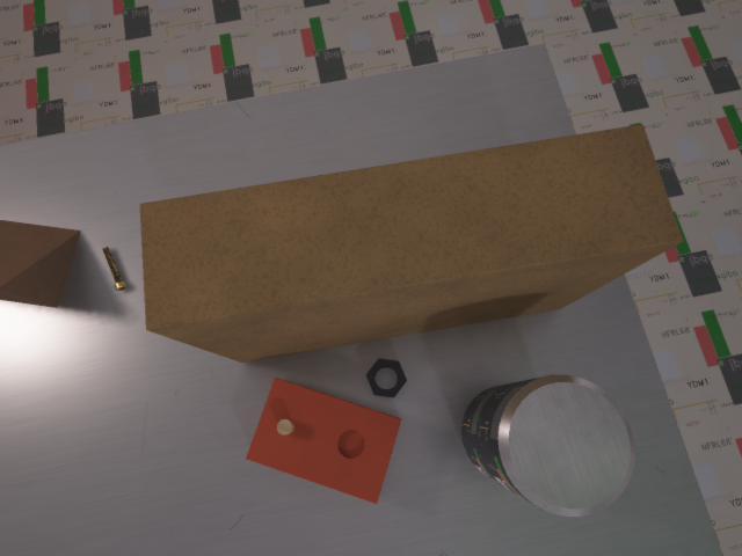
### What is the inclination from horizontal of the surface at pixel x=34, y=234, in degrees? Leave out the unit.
44

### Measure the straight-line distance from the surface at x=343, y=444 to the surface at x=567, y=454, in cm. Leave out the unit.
15

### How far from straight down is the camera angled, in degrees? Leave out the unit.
15

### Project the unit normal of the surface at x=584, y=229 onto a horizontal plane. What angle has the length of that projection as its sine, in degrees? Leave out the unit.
0

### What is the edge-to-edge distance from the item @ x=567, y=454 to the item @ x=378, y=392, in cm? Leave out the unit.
5

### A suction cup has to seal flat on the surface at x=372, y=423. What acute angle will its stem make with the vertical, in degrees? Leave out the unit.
0

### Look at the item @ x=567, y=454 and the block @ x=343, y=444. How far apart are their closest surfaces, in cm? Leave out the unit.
4

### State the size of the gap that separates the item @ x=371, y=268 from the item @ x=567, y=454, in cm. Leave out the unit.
5

